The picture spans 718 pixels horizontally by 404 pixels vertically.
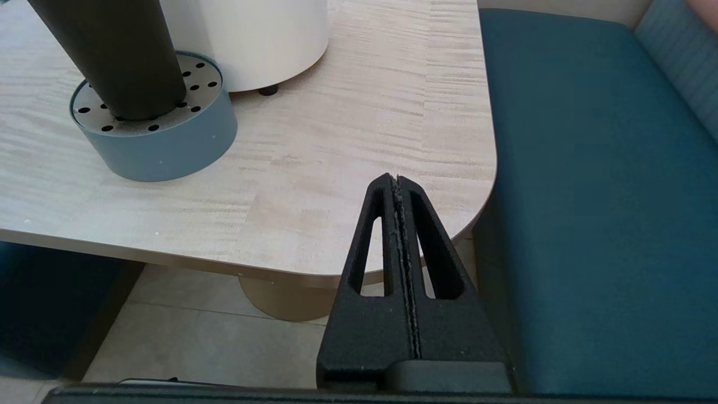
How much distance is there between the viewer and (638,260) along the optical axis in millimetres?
616

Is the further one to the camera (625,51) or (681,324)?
(625,51)

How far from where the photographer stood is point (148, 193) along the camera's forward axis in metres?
0.296

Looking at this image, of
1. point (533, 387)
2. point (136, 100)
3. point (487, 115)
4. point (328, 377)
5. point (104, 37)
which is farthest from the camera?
point (533, 387)

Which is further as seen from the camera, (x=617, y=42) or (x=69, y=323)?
(x=617, y=42)

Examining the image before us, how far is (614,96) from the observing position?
2.972ft

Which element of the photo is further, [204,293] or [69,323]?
[204,293]

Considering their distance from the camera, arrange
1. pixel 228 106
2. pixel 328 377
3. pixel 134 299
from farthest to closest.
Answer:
pixel 134 299
pixel 228 106
pixel 328 377

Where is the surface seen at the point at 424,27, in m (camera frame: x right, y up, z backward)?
(0.086, 0.234, -0.482)

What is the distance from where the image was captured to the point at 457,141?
1.141 feet

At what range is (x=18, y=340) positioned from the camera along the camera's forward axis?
0.698m

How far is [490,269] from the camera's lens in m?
0.733

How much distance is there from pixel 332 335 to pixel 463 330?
27 millimetres

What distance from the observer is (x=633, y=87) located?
36.62 inches

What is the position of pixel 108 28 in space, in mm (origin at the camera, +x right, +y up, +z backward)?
(-157, 109, -225)

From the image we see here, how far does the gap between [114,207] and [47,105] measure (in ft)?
0.582

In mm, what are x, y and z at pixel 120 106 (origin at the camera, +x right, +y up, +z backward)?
(-178, 72, -268)

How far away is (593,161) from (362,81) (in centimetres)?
61.4

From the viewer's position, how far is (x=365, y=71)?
16.28 inches

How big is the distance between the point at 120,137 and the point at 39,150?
129 millimetres

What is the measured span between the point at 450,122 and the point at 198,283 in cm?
95.1

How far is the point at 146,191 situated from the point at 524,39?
3.713ft

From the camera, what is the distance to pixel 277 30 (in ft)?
1.090
